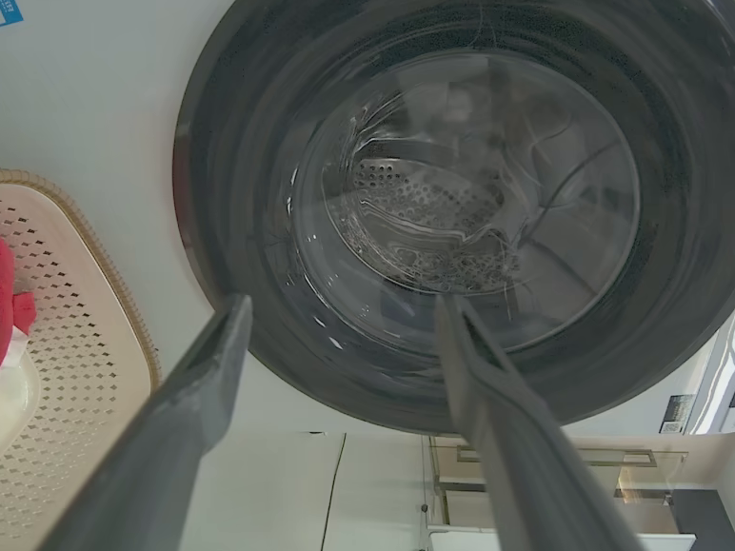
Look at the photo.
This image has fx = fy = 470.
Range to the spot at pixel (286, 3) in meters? 0.31
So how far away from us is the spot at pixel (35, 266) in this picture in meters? 0.40
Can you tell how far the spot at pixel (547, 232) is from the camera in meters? 0.43
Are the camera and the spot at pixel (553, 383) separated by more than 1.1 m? No
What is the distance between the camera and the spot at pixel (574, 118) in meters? 0.35
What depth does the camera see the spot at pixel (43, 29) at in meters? 0.36
